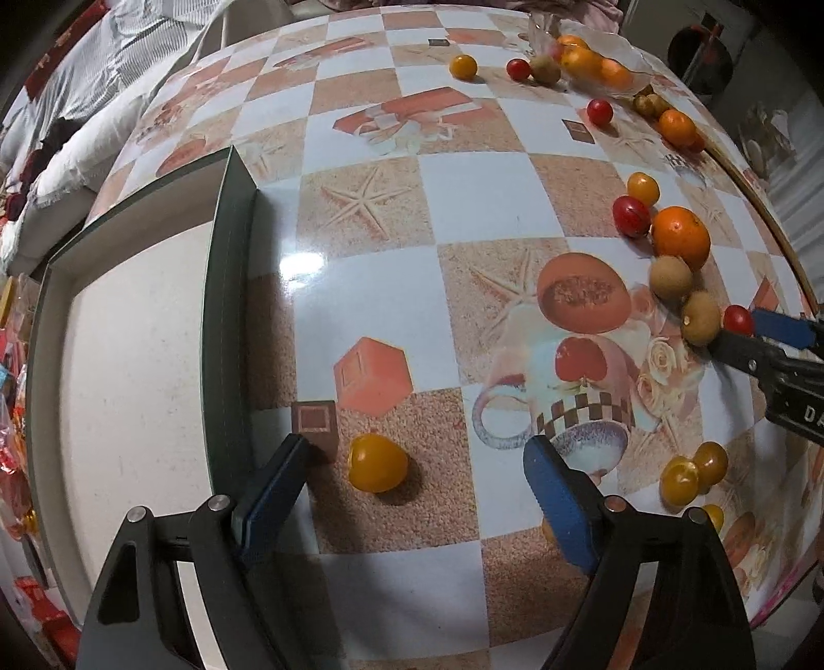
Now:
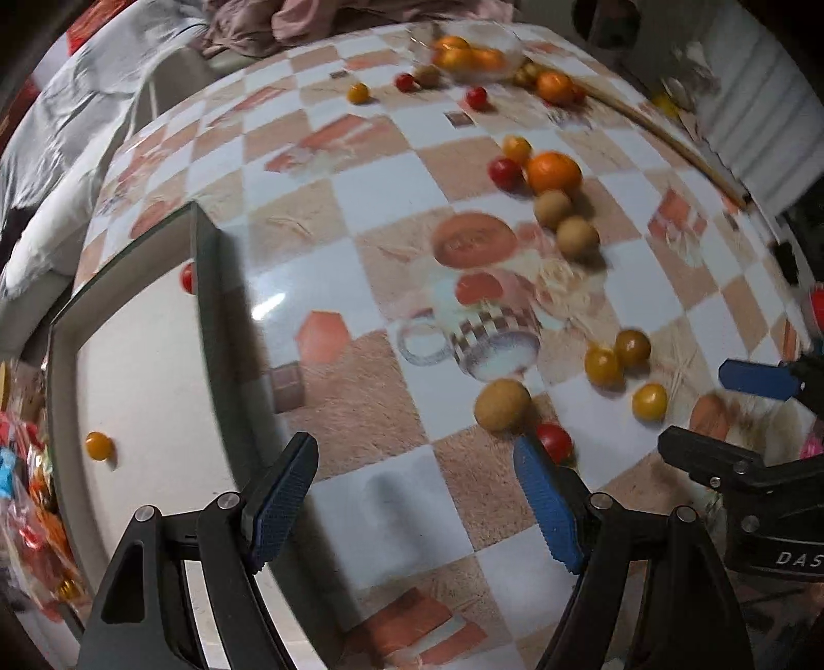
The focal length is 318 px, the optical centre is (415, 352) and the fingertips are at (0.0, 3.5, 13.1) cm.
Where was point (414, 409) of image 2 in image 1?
[472, 500]
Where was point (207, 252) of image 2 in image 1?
[237, 216]
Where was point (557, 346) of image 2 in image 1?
[642, 450]
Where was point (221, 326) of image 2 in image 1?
[237, 321]
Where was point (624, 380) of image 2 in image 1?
[694, 498]
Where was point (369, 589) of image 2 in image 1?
[366, 661]
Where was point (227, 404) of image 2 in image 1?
[227, 430]
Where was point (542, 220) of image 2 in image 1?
[656, 288]
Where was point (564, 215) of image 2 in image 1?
[687, 288]
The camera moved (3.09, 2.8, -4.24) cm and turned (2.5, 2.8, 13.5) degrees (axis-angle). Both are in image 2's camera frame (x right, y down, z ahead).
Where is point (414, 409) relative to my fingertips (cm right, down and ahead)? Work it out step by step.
Same point in image 1: (472, 500)
Lens distortion: too large to triangulate
Depth by eye ≈ 15.4 cm
Right of the camera = (x - centre x) * depth / focal length = (414 - 415) * 15.4 / 318 = 0.0 cm
Down from the camera = (y - centre y) * depth / focal length = (409 - 352) * 15.4 / 318 = 2.8 cm
Offset = (right, down, depth) - fingertips = (0.0, 2.8, 15.4) - (0.0, 3.5, 13.1) = (0.0, -0.7, 2.3) cm
Is that point where the fingertips would close? no
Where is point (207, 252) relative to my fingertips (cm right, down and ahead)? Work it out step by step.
Same point in image 1: (237, 216)
Lens distortion: too large to triangulate
Depth by eye ≈ 16.5 cm
Right of the camera ≈ -13.3 cm
Down from the camera ≈ -6.4 cm
Offset = (right, down, depth) - fingertips = (-13.3, -6.4, 16.5) - (0.0, 3.5, 13.1) = (-13.3, -9.9, 3.4) cm
Is that point where the fingertips would close? no
